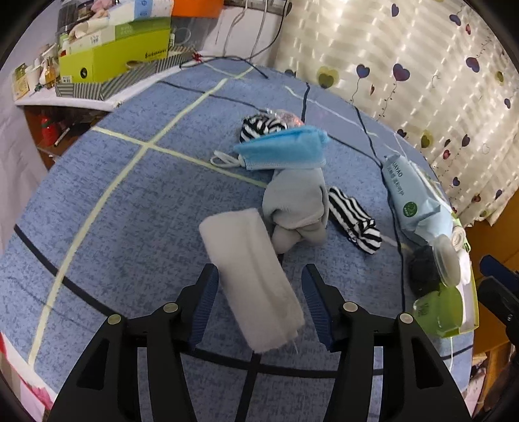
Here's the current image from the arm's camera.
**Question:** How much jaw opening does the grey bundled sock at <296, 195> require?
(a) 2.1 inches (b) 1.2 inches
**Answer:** a

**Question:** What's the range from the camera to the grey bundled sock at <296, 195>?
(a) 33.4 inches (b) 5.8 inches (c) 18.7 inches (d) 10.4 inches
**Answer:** b

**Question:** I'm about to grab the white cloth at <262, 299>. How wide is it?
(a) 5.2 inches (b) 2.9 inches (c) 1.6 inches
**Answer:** c

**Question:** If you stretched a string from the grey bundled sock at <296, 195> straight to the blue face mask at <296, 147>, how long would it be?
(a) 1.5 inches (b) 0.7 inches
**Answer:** a

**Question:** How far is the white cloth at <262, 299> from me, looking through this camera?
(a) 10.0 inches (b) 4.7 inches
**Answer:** b

